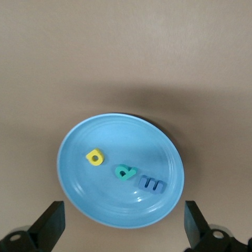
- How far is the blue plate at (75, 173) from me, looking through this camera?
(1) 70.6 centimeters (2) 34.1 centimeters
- (2) 34.1 centimeters
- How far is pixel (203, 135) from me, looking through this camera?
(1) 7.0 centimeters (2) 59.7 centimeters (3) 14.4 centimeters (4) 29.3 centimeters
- (4) 29.3 centimeters
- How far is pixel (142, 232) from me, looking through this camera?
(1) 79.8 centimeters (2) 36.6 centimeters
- (2) 36.6 centimeters
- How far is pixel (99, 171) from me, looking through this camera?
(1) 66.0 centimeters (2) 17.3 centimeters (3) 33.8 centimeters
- (3) 33.8 centimeters
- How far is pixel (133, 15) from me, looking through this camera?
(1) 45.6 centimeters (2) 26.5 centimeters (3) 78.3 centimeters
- (2) 26.5 centimeters
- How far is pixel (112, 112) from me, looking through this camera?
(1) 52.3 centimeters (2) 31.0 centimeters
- (2) 31.0 centimeters
